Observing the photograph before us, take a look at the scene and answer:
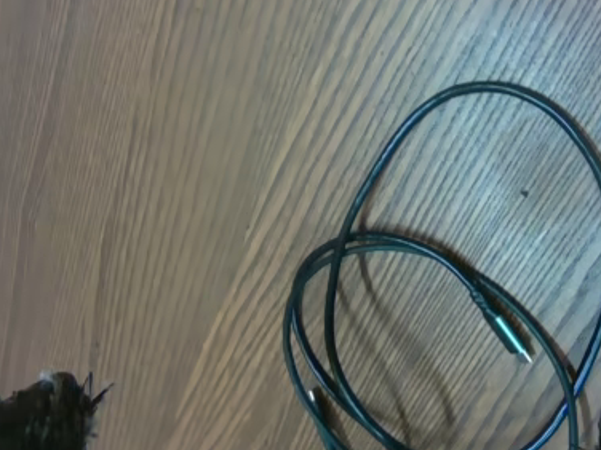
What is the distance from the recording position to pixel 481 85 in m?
0.229

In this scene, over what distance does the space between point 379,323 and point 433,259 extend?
55mm

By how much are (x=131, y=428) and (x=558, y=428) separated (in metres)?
0.345

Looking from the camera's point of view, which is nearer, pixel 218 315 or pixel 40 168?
pixel 218 315

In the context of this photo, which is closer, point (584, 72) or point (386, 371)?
point (584, 72)

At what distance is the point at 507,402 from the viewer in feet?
0.833

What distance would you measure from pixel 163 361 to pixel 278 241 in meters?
0.157

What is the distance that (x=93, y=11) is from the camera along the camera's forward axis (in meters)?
0.370

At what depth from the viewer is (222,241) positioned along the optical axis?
344 millimetres

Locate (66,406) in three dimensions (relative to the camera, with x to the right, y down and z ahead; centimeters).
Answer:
(-3.9, 3.1, 9.2)

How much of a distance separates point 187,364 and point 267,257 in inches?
4.80

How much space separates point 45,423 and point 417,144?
0.680 feet

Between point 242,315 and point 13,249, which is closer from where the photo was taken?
point 242,315

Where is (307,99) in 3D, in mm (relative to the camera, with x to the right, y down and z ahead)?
(5, -69, 285)

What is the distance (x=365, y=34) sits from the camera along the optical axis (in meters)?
0.257

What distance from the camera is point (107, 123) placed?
0.386m

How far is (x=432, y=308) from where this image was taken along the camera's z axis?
26.7 centimetres

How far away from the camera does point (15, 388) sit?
555 millimetres

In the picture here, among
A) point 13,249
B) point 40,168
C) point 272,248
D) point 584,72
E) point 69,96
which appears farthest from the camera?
point 13,249

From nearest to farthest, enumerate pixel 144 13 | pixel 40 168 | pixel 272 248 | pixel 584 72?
1. pixel 584 72
2. pixel 272 248
3. pixel 144 13
4. pixel 40 168

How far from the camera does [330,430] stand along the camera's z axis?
323 mm

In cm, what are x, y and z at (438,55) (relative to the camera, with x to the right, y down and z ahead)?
(6.6, -8.0, 23.8)

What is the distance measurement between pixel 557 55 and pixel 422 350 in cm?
16.1
